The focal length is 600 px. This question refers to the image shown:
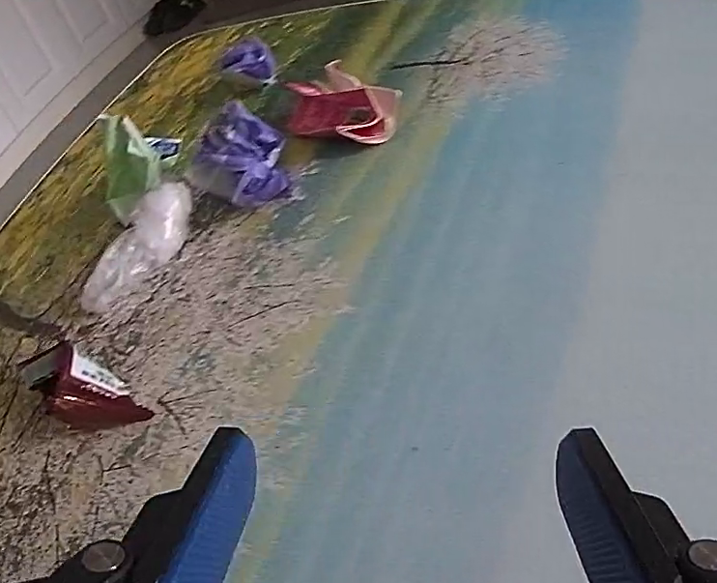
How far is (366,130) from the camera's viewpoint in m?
0.342

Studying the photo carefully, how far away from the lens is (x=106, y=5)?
206.5 cm

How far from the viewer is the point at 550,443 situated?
196 mm

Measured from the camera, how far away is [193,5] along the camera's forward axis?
2274 mm

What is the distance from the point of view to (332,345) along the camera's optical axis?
0.257 m

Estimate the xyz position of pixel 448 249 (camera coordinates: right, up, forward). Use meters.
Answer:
(0.041, 0.019, 0.272)

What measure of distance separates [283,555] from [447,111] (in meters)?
0.264

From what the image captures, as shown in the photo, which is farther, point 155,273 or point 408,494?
point 155,273

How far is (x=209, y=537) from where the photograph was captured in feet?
0.287

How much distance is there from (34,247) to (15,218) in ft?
0.269

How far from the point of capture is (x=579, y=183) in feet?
0.892

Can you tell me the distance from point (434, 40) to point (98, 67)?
83.58 inches

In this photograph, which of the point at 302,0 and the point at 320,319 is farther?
the point at 302,0

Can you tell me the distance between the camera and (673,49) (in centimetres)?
32.1

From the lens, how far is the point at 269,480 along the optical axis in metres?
0.223

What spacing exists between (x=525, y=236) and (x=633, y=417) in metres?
0.102

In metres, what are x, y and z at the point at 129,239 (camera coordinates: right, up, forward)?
(-0.131, 0.029, 0.320)

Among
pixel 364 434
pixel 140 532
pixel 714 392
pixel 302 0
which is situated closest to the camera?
pixel 140 532

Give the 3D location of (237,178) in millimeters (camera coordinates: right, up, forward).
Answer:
(-70, 64, 330)

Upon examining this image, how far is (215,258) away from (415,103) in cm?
15.7

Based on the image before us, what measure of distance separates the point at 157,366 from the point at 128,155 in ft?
0.484

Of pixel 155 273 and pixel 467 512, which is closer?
pixel 467 512

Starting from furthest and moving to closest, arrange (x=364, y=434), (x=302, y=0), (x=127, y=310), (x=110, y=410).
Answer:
1. (x=302, y=0)
2. (x=127, y=310)
3. (x=110, y=410)
4. (x=364, y=434)
